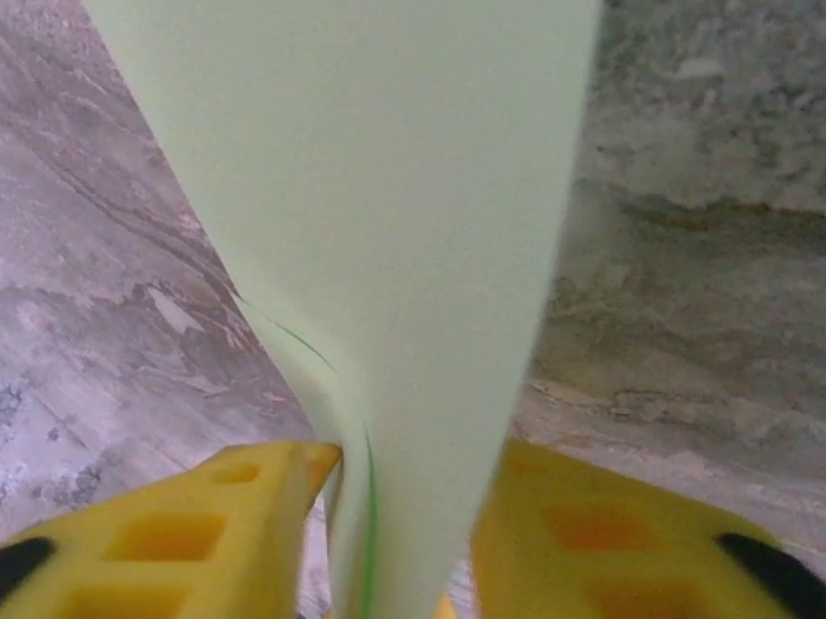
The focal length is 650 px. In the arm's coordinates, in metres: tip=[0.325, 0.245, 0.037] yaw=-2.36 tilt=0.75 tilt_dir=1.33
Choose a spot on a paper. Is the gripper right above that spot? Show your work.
Paper: pixel (346, 12)
Where the gripper would land: (466, 365)
Offset right in the picture ≈ -0.021 m
Offset up in the picture ≈ 0.056 m
Picture right, in the arm's axes = (cos(yaw), sin(yaw)) = (cos(-2.36), sin(-2.36)) = (-0.710, -0.704)
Picture up, in the arm's axes = (-sin(yaw), cos(yaw)) = (0.704, -0.710)
Move = offset right × picture right + offset up × picture up = -0.021 × (-0.710, -0.704) + 0.056 × (0.704, -0.710) = (0.054, -0.025) m
Target = tip + move = (0.325, 0.245) + (0.054, -0.025) = (0.379, 0.220) m
Distance to move = √(0.054² + (-0.025)²) = 0.060 m
Lined up (within 0.02 m)? 0.060 ≥ 0.02, so no
